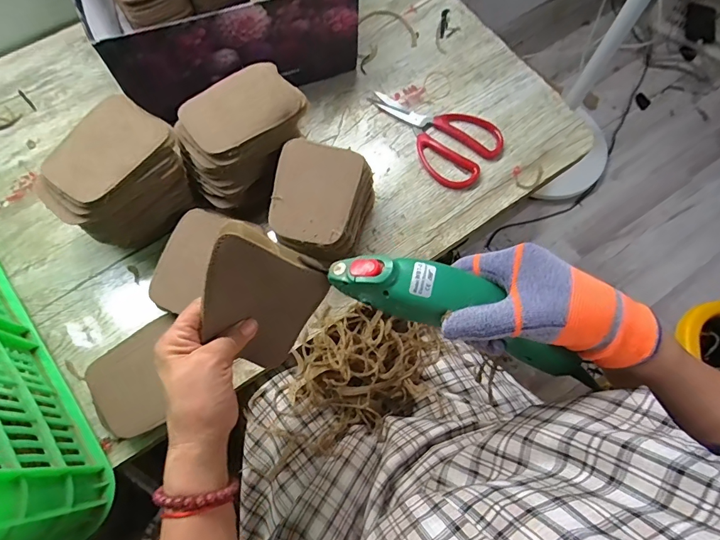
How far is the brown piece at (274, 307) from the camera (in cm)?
32.8
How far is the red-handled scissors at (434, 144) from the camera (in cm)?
53.8
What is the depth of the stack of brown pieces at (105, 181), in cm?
45.6
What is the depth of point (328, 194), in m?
0.43
